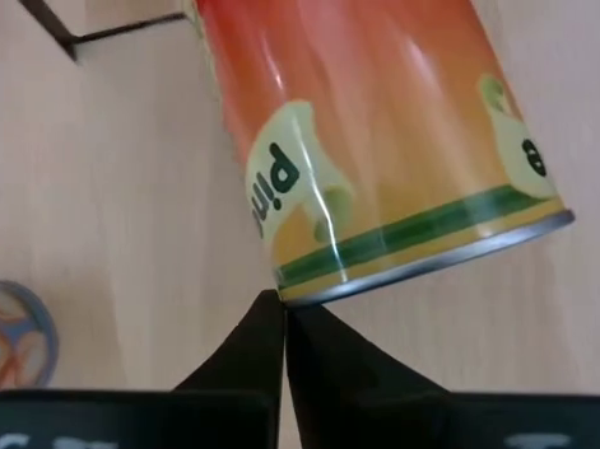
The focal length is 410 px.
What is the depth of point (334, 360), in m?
0.068
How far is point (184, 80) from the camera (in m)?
0.155
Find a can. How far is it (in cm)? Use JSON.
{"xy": [398, 179], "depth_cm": 7.7}
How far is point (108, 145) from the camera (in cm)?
15.8
